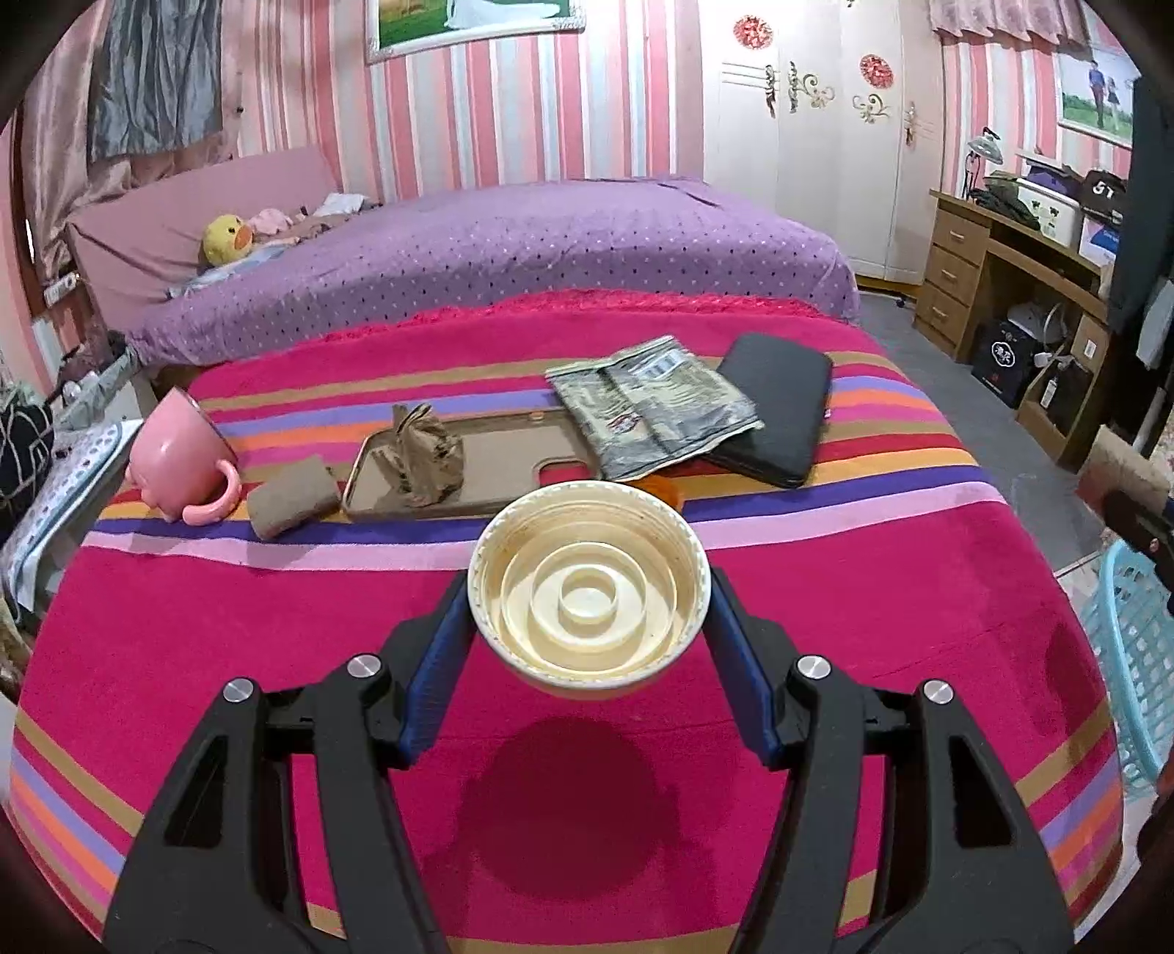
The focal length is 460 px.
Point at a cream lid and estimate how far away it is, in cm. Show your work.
Position in the image: (588, 588)
Opposite edges: (467, 580), (710, 591)
Size in the image = √((710 - 467)² + (591 - 580)²) = 243 px
Actual size ≈ 5.8 cm
Depth = focal length × actual size / size in the image = 460 × 5.8 / 243 = 11.0 cm
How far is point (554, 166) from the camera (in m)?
2.311
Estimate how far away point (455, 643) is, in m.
0.090
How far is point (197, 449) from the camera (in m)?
0.214
